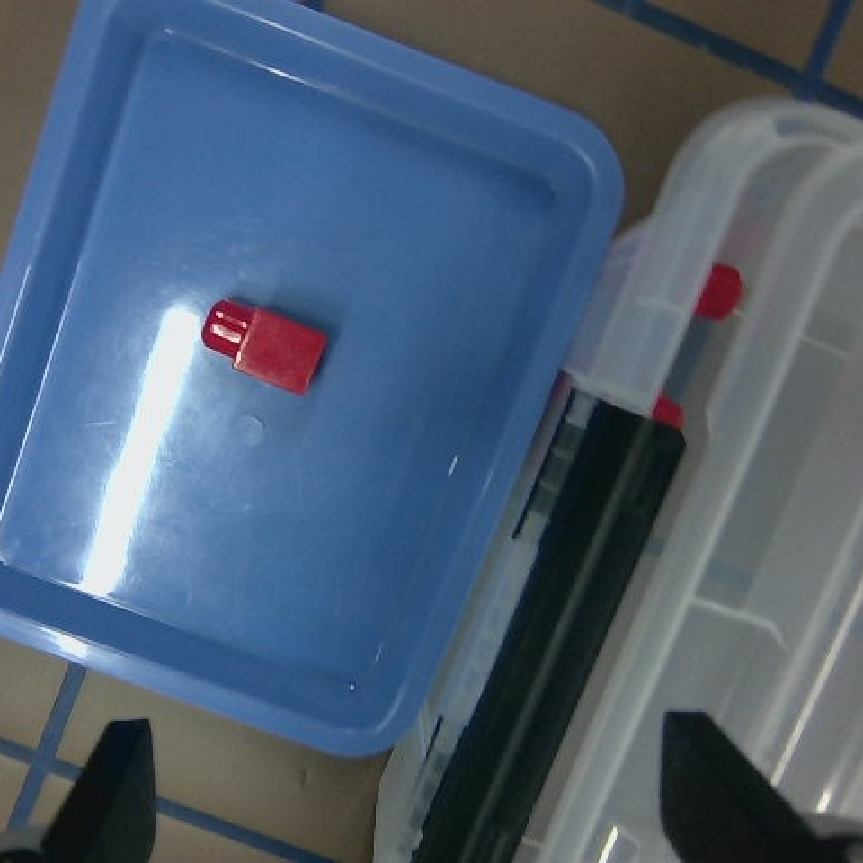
Question: Which vertical way does the arm shift, in its camera's picture, to aim straight at the lid at pixel [382, 223]?
Answer: Up.

Question: After a 5 in push forward along its pointing axis, is the end effector still shy of the lid at pixel [382, 223]? Reply YES or NO.
Answer: YES.

